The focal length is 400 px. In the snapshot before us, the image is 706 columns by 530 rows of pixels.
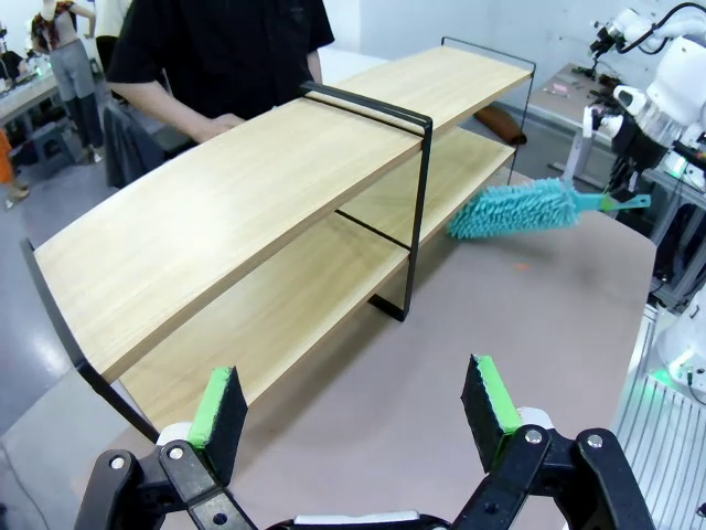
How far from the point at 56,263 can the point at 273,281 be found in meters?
0.28

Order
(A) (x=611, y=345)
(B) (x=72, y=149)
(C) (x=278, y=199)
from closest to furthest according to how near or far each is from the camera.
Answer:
(C) (x=278, y=199)
(A) (x=611, y=345)
(B) (x=72, y=149)

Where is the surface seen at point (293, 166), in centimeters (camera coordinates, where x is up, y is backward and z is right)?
(10.4, -38.5, -5.8)

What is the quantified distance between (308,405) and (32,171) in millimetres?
3561

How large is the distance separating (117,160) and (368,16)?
1574mm

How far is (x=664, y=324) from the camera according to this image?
792mm

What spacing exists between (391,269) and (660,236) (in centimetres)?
174.0

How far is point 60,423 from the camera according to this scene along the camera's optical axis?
127.2 centimetres

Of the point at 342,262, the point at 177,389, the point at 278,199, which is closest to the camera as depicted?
the point at 278,199

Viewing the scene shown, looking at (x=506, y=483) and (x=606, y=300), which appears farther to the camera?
(x=606, y=300)

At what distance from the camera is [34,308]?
5.467 feet

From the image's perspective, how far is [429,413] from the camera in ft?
1.83

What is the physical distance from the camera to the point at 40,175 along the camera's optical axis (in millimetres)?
2554

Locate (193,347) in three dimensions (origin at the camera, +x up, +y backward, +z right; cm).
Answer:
(-9.2, -45.4, -19.3)

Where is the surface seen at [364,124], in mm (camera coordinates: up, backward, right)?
(170, -445, 14)

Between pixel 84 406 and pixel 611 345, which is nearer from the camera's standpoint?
pixel 611 345

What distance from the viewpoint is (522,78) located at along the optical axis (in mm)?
613

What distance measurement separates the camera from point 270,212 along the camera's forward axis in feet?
1.10

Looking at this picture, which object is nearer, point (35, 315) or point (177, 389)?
point (177, 389)

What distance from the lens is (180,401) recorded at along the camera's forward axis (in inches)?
15.95

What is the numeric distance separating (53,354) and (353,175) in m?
1.88

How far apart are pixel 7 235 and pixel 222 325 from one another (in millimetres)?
2786

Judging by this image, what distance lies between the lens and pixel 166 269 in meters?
0.29
